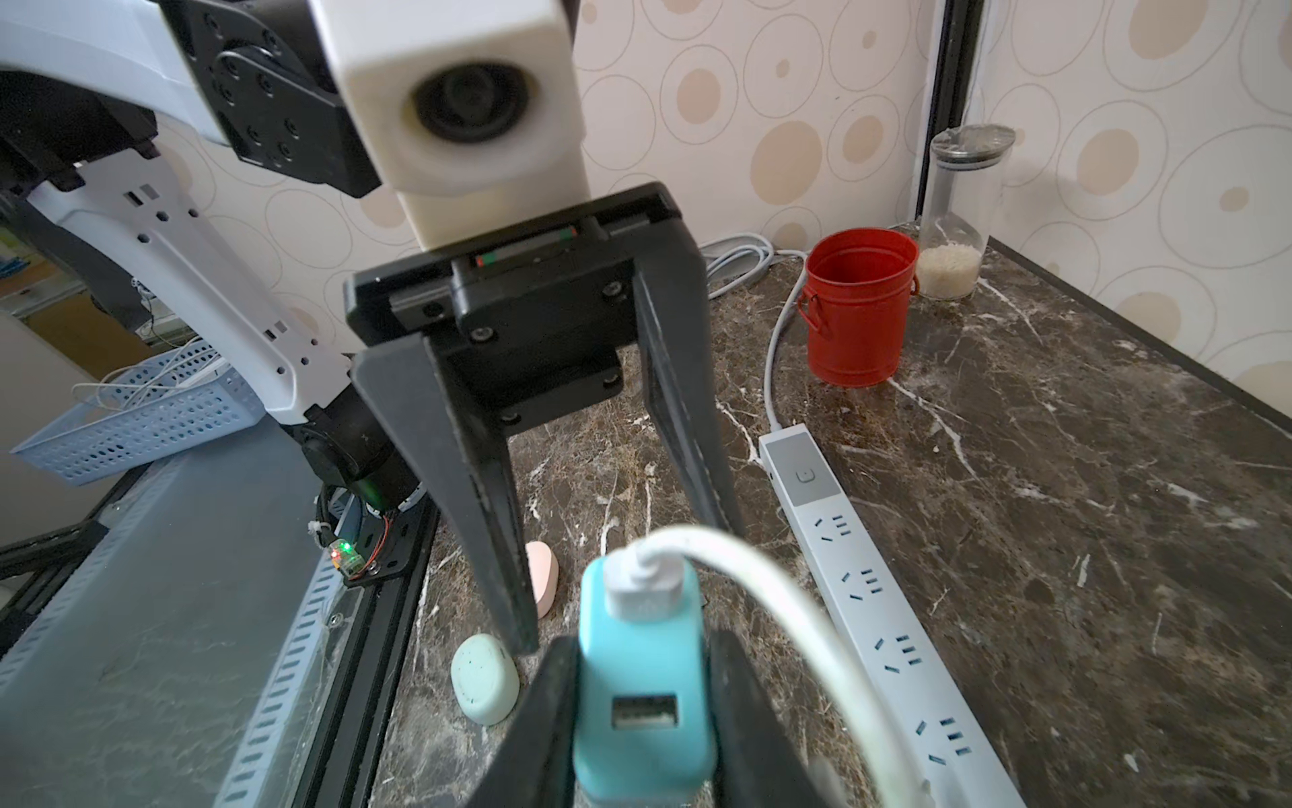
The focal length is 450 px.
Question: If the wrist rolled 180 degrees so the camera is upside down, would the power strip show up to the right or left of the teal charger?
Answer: left

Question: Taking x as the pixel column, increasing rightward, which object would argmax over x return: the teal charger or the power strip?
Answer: the power strip

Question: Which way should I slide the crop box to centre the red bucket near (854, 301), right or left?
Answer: right

